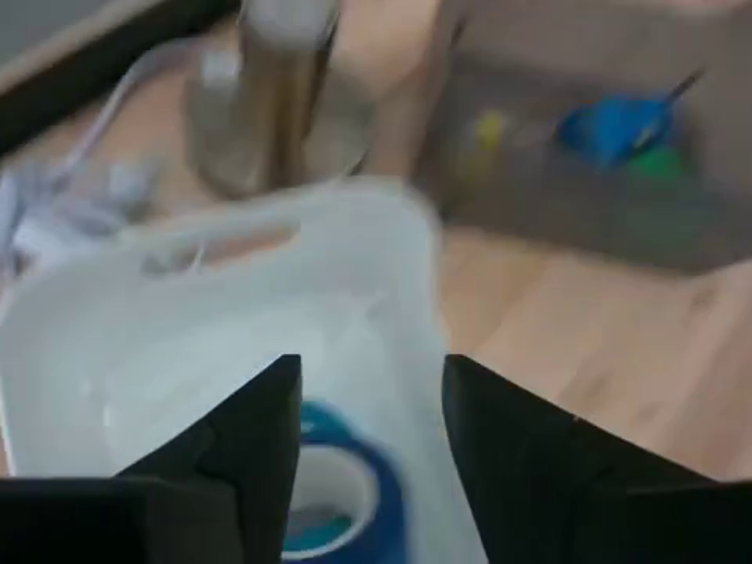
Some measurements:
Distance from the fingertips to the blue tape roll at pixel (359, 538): 7.9 centimeters.
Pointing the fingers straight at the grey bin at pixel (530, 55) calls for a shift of 10.8 centimeters to the right and 8.2 centimeters up.
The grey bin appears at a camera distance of 29.9 centimeters.
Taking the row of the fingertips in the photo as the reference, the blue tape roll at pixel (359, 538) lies below it.
